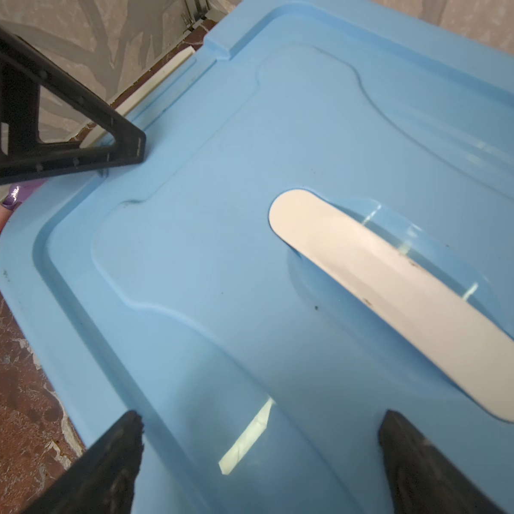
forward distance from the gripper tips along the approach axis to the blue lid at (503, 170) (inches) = 2
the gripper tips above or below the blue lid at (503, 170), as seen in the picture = below
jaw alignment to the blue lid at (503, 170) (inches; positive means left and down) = [-4, -3]
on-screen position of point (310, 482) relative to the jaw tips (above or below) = below
